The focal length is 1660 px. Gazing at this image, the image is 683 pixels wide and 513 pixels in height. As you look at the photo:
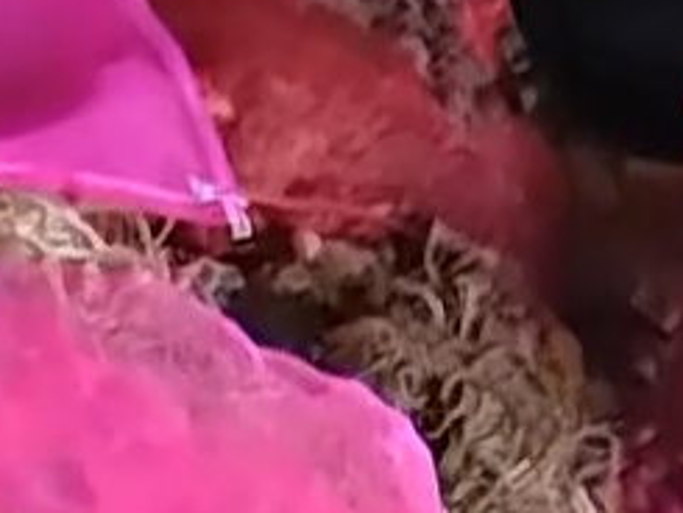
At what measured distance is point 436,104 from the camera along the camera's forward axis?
5.075 feet

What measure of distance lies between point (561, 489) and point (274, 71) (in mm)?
533

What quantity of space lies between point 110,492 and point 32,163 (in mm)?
699

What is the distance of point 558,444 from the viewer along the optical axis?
4.126ft

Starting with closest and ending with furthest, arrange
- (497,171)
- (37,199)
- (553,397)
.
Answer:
(37,199) < (553,397) < (497,171)

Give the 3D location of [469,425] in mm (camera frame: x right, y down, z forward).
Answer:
(94, 124, 1216)

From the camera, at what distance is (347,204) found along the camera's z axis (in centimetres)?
147.2

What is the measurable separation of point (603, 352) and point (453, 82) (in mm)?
303

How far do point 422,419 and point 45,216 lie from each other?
0.31m

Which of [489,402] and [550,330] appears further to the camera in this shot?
[550,330]

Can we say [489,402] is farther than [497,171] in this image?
No

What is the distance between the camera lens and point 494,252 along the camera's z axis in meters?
1.44

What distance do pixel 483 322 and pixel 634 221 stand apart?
0.885 feet

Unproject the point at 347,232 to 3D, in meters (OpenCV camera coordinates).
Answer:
(0.005, -0.021, 1.472)

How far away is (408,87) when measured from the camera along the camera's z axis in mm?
1552

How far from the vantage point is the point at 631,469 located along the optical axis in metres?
1.32

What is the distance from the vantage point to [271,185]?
4.975 ft

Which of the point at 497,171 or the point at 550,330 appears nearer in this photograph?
the point at 550,330

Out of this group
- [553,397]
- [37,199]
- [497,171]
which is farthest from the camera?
[497,171]

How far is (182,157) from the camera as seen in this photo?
153.9 centimetres

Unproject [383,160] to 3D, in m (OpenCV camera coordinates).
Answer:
(0.039, -0.089, 1.556)

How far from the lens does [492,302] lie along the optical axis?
1.41m

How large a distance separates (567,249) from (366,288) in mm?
257
